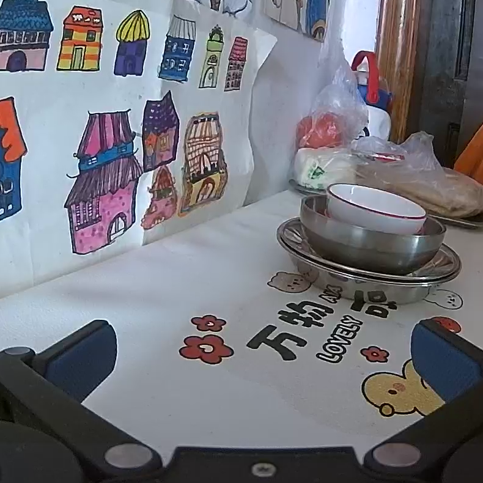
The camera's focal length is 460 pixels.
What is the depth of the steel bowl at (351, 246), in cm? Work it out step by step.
Real size ≈ 11.4 cm
Opposite edges: (302, 224), (437, 252)
Apparent size = √((437 - 302)² + (252 - 224)²) = 138 px
Distance = focal length × real size / apparent size = 460 × 11.4 / 138 = 38.0 cm
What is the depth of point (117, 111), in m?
0.349
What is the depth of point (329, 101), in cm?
72.0
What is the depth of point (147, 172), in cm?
39.7
